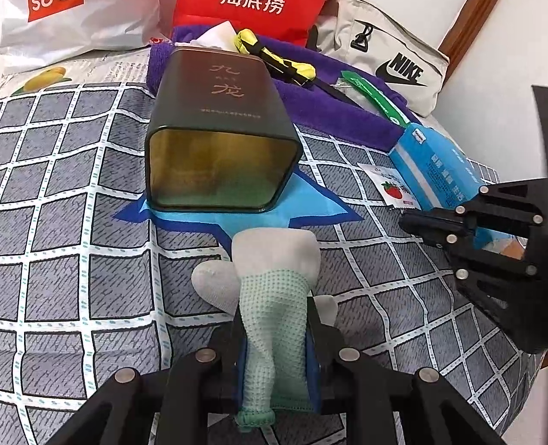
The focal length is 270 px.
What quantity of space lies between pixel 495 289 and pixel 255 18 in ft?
1.461

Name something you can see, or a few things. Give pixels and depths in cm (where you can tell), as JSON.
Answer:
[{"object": "bed", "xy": [43, 206]}, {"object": "dark tin", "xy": [219, 137], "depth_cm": 11.7}]

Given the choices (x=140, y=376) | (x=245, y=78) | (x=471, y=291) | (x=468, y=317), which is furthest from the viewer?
(x=468, y=317)

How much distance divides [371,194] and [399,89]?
360 mm

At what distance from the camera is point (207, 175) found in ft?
0.450

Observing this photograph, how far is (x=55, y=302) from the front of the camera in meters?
0.092

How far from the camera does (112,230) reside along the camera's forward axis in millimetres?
126

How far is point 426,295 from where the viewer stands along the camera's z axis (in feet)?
0.566

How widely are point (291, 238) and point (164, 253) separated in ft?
0.230

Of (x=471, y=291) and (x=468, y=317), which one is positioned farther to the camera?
(x=468, y=317)

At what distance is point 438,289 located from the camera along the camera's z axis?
18.1cm

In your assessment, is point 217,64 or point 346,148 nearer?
point 217,64

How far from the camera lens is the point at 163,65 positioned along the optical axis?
171mm

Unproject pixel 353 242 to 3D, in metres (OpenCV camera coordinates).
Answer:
(0.057, 0.014, 0.184)

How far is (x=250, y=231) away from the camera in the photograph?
120 mm

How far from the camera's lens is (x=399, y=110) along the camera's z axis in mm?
335

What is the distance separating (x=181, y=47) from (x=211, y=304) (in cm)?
18.8

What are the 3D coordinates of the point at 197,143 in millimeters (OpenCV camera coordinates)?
(-36, -37, 117)
